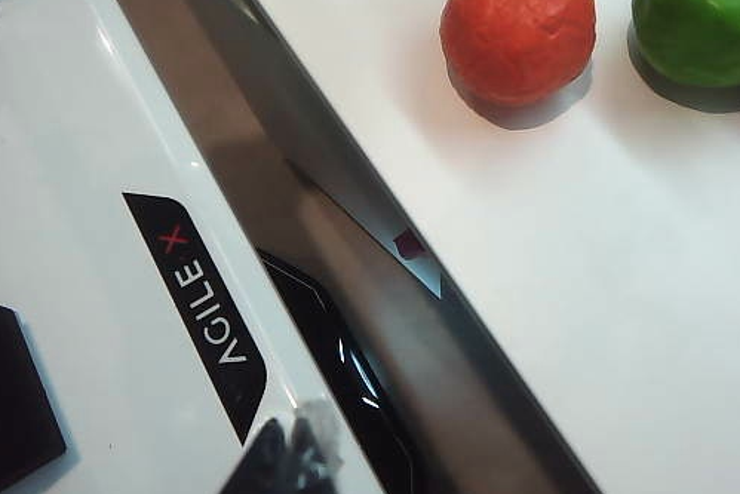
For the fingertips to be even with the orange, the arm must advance 8.8 inches.
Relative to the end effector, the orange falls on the right.
